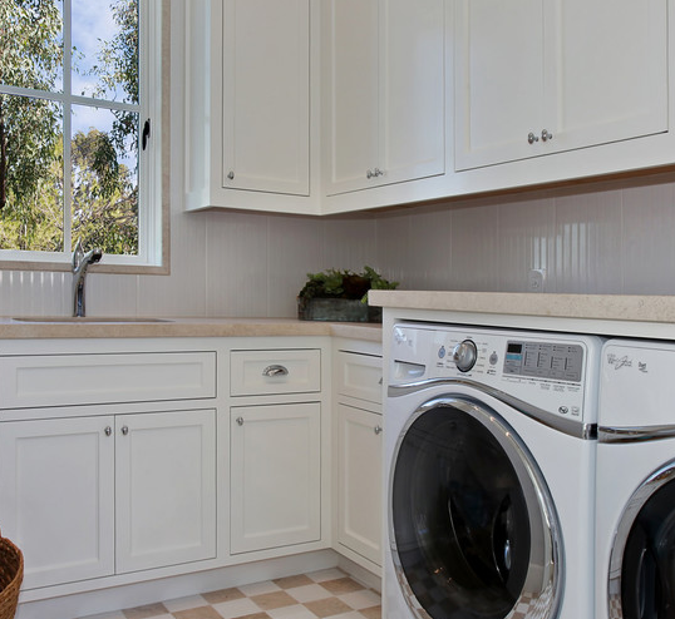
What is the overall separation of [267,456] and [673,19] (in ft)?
5.54

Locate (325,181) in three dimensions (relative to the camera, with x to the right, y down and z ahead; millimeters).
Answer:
(-53, -509, 3124)

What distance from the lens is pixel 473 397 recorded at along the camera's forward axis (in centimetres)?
156

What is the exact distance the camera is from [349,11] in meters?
3.01

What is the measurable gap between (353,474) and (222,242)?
3.82ft

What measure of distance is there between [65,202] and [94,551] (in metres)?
1.35

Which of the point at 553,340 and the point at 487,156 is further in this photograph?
the point at 487,156

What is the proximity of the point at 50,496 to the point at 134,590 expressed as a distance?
44 cm

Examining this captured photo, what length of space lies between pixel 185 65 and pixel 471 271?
139cm

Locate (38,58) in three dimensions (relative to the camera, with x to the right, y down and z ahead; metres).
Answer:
(-1.12, -0.94, 2.88)

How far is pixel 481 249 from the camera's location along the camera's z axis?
9.62ft

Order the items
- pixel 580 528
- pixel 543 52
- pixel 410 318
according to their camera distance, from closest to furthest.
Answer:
pixel 580 528, pixel 410 318, pixel 543 52

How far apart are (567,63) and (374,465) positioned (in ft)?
4.24

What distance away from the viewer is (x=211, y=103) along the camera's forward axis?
2.89 metres

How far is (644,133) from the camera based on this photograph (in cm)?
193

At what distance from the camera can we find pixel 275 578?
266 centimetres

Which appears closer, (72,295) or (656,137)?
(656,137)

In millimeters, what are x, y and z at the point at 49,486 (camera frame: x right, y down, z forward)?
(-840, 518, 2170)

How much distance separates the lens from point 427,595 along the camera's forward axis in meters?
1.68

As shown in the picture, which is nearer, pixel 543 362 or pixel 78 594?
pixel 543 362

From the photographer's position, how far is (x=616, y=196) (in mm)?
2408

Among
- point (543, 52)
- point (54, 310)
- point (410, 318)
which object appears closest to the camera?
point (410, 318)

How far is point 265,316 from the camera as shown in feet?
10.8
